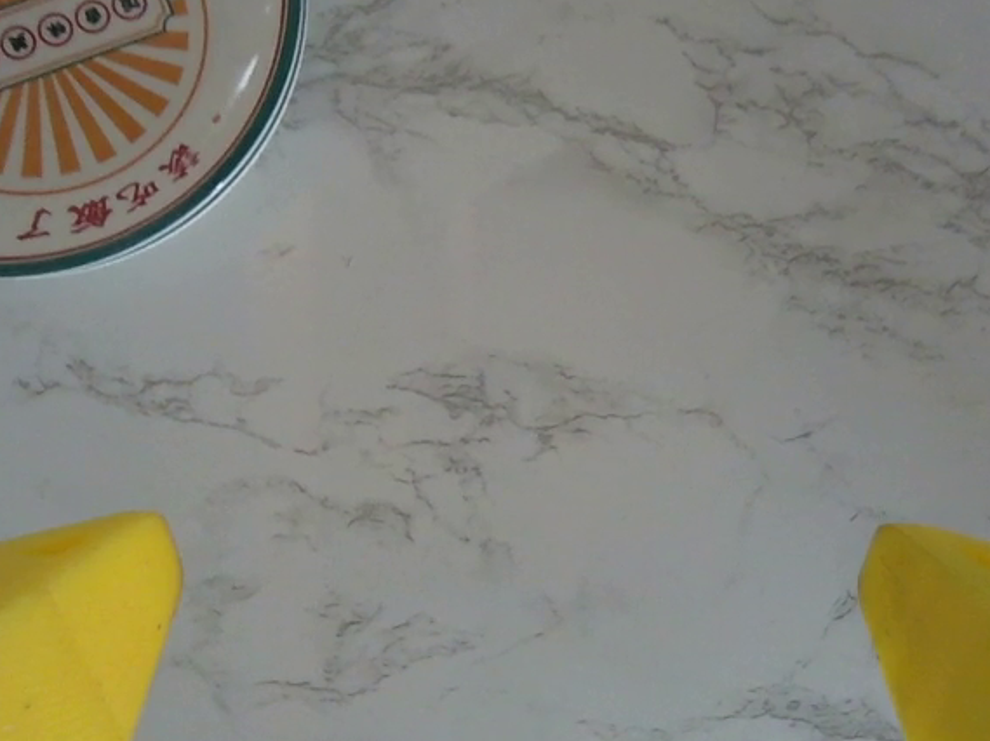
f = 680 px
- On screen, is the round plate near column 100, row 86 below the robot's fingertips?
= no
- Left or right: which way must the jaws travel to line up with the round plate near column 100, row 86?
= left
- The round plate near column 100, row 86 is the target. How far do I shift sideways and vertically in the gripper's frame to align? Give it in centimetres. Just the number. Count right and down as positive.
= [-15.6, -3.3]
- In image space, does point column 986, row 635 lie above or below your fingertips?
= below
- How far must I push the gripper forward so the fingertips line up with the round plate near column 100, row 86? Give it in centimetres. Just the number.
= 19.0
